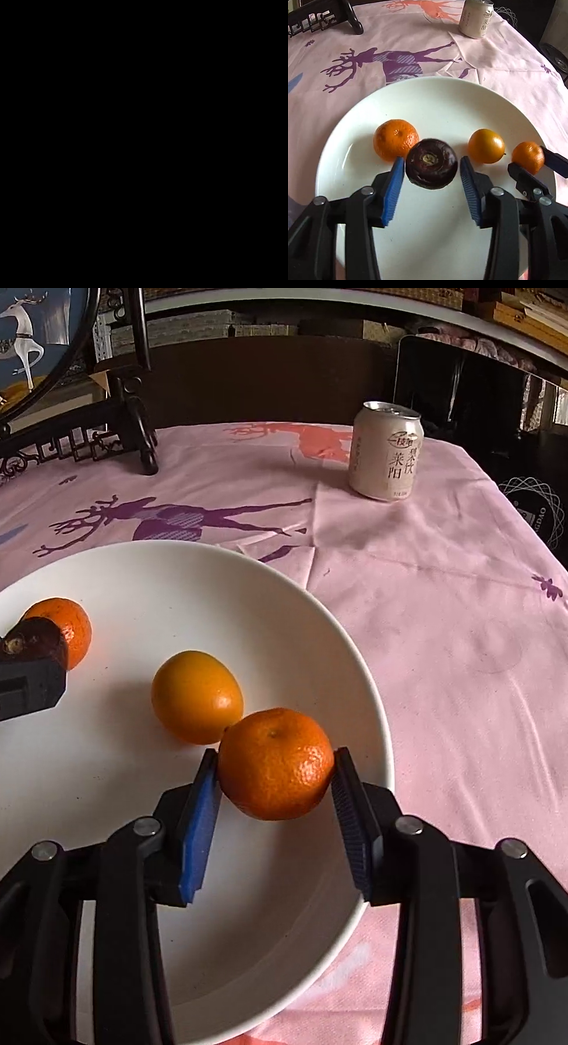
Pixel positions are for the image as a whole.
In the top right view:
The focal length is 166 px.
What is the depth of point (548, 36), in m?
1.080
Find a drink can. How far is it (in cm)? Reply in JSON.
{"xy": [475, 16], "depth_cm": 28.4}
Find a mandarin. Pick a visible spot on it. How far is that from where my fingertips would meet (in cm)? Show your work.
Where the fingertips would meet: pixel (431, 160), depth ≈ 13.1 cm
Mandarin: pixel (395, 139), depth ≈ 14.6 cm
Ahead = object depth − fingertip depth = 14.6 − 13.1 = 1.5 cm
Right of the fingertips ≈ -3.2 cm
Down from the fingertips ≈ -1.5 cm
Straight-line distance = √(ahead² + right² + down²) = √(1.5² + (-3.2)² + (-1.5)²) = 3.8 cm
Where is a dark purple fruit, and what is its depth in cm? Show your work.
Position in the image: (431, 167)
Opposite edges: (407, 155), (456, 172)
Apparent span = √((456 − 407)² + (172 − 155)²) = 52 px
True span ≈ 3.7 cm
Depth = focal length × true span ÷ apparent span = 166 × 3.7 ÷ 52 = 11.8 cm
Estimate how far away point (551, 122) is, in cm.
22.7
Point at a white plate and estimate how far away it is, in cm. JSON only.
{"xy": [437, 97], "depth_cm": 20.0}
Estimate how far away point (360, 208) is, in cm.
6.3
